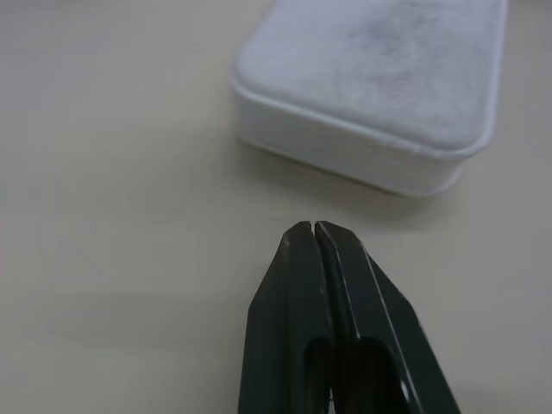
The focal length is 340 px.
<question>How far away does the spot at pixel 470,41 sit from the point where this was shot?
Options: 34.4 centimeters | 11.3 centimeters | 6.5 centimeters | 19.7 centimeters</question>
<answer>11.3 centimeters</answer>
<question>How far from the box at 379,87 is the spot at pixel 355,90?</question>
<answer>0.7 centimeters.</answer>
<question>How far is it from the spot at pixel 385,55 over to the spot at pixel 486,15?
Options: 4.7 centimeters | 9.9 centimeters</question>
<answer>4.7 centimeters</answer>
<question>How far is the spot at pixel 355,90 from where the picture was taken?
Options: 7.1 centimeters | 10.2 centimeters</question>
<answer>10.2 centimeters</answer>
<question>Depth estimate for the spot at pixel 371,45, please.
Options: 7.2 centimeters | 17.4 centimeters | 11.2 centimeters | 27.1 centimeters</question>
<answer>11.2 centimeters</answer>
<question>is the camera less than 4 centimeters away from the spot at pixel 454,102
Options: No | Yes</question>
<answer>No</answer>
